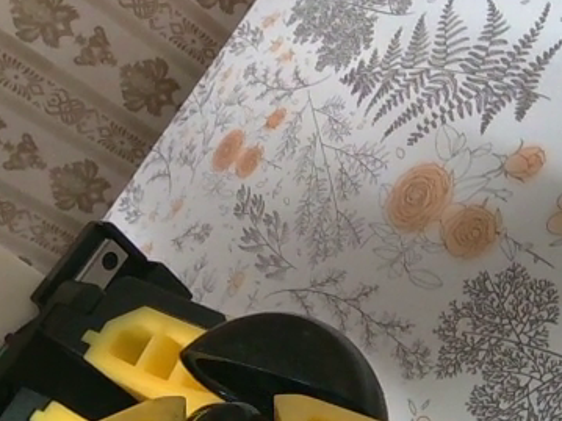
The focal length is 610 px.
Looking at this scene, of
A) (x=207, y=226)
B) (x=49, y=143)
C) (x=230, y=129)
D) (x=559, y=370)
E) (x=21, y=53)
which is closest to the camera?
(x=559, y=370)

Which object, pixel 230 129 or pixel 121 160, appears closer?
pixel 230 129

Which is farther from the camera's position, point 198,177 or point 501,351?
point 198,177

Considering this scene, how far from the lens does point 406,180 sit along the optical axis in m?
0.342

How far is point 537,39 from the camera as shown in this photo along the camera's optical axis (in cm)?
32.0

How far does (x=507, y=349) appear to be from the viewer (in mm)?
256

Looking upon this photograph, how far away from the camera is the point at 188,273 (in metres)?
0.462

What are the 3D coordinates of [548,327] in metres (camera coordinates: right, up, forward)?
(0.103, -0.045, 0.248)

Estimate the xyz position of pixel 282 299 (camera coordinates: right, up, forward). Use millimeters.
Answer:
(0, -53, 369)

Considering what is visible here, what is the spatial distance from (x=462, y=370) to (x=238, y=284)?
177 millimetres

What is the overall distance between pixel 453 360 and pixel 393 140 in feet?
0.463

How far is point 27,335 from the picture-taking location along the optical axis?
0.560 feet

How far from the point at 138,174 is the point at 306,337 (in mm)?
536

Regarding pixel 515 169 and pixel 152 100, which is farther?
pixel 152 100

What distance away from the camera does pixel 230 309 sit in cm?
40.3

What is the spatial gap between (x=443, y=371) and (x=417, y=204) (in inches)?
3.64

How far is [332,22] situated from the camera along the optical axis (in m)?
0.481

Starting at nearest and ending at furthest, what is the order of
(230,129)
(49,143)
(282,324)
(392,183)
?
1. (282,324)
2. (392,183)
3. (230,129)
4. (49,143)

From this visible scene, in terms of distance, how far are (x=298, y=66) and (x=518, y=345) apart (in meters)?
0.300

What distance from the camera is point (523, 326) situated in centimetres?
25.5

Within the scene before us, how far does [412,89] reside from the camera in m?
0.373

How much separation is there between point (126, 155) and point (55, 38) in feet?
0.504

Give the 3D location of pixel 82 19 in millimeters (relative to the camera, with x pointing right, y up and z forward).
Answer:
(-210, 202, 624)
